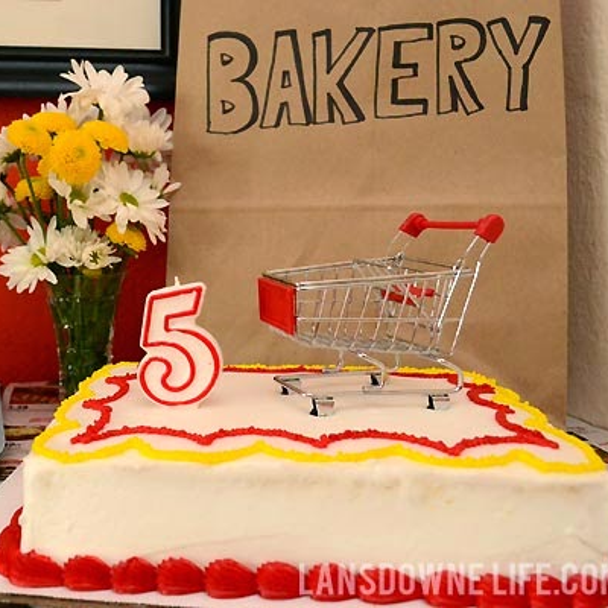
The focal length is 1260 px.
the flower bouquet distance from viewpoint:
88 cm
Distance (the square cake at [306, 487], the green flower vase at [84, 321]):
29 cm
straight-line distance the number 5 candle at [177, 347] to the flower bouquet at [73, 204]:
17 cm
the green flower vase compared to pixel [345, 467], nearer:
pixel [345, 467]
